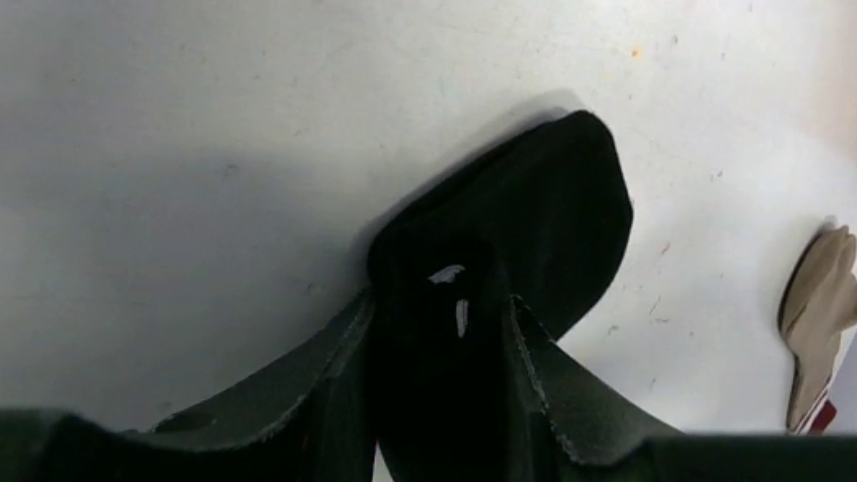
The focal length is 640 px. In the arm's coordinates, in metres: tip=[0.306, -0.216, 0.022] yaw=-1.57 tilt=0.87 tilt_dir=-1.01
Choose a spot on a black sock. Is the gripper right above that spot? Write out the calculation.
Black sock: pixel (543, 203)
Spot straight below the gripper: (443, 307)
Gap right in the image ≈ 0.036 m
Gap up in the image ≈ 0.016 m
Image right, in the arm's axes = (cos(yaw), sin(yaw)) = (cos(-1.57), sin(-1.57)) = (0.001, -1.000)
Image up, in the arm's axes = (-sin(yaw), cos(yaw)) = (1.000, 0.001)
Move = gap right * image right + gap up * image up = 0.036 * (0.001, -1.000) + 0.016 * (1.000, 0.001) = (0.016, -0.036) m
New position = tip + move = (0.306, -0.216) + (0.016, -0.036) = (0.322, -0.252) m
Length of the move = sqrt(0.016^2 + (-0.036)^2) = 0.039 m
Lined up (within 0.02 m)? 0.039 >= 0.02, so no
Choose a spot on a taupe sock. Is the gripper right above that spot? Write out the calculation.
Taupe sock: pixel (818, 304)
Spot straight below the gripper: (443, 307)
Gap right in the image ≈ 0.338 m
Gap up in the image ≈ -0.151 m
Image right, in the arm's axes = (cos(yaw), sin(yaw)) = (cos(-1.57), sin(-1.57)) = (0.001, -1.000)
Image up, in the arm's axes = (-sin(yaw), cos(yaw)) = (1.000, 0.001)
Move = gap right * image right + gap up * image up = 0.338 * (0.001, -1.000) + (-0.151) * (1.000, 0.001) = (-0.151, -0.338) m
New position = tip + move = (0.306, -0.216) + (-0.151, -0.338) = (0.155, -0.554) m
Length of the move = sqrt((-0.151)^2 + (-0.338)^2) = 0.370 m
Lined up (within 0.02 m)? 0.370 >= 0.02, so no
